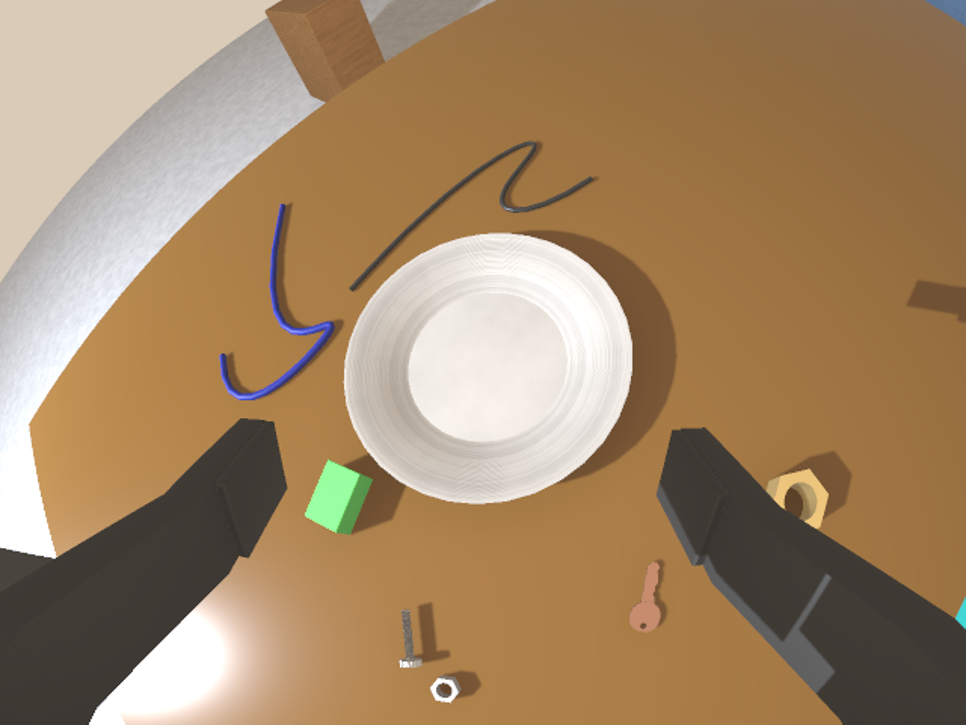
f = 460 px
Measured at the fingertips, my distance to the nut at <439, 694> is 23.7 cm.
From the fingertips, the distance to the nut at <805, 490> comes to 26.3 cm.
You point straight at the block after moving 9.2 cm to the left and 13.2 cm down.
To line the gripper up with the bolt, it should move 4.3 cm to the left and 20.2 cm down.
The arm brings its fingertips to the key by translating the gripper 10.3 cm to the right, 17.0 cm down and 9.1 cm forward.
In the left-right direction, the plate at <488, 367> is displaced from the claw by 0.8 cm to the right.
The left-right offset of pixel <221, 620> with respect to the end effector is 20.4 cm to the left.
